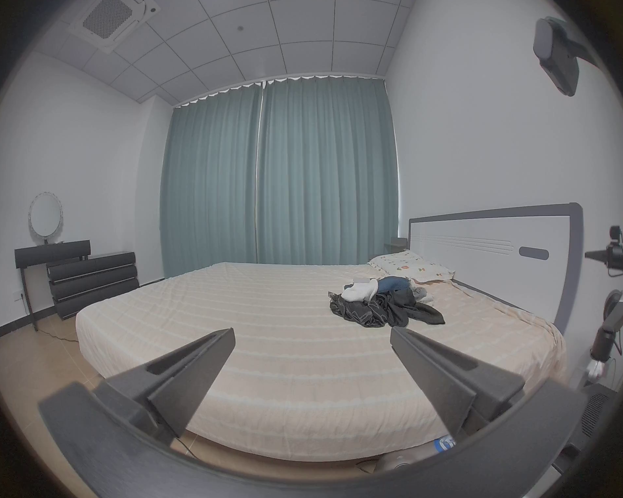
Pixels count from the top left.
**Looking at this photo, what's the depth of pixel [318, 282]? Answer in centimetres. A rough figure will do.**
112

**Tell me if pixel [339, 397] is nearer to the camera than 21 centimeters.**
No

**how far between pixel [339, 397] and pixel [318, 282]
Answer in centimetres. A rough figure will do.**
84

